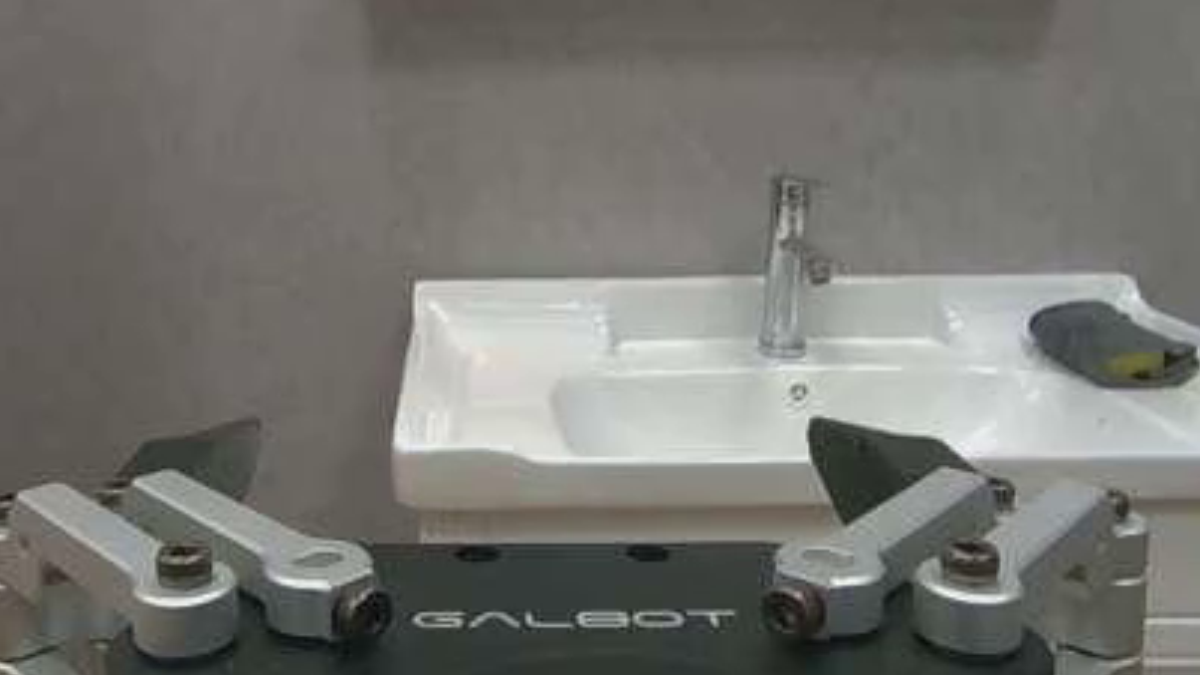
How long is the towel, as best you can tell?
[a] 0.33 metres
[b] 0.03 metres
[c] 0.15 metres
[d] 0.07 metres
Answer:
c
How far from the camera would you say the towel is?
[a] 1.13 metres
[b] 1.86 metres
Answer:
a
